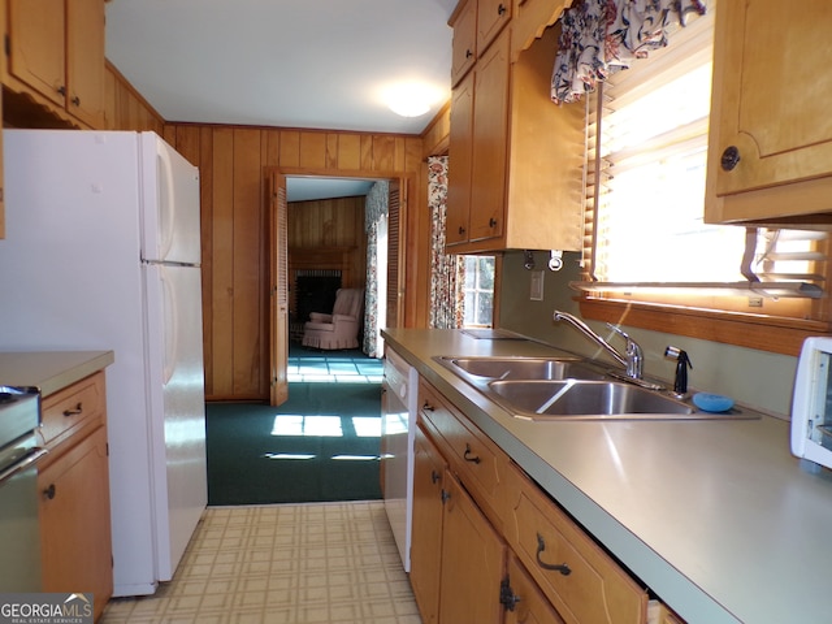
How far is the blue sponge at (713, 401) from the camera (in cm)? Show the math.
Opposite edges: (691, 400), (734, 406)
Actual size ~ 9.5 cm
Size in the image = sqrt((734 - 691)**2 + (406 - 400)**2) = 43 px
Focal length ~ 540 px
Distance = focal length * actual size / size in the image = 540 * 9.5 / 43 = 119.3 cm
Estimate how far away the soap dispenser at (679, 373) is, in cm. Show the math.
Opposite edges: (671, 345), (683, 395)
Actual size ~ 12.7 cm
Size in the image = sqrt((683 - 671)**2 + (395 - 345)**2) = 51 px
Distance = focal length * actual size / size in the image = 540 * 12.7 / 51 = 134.5 cm
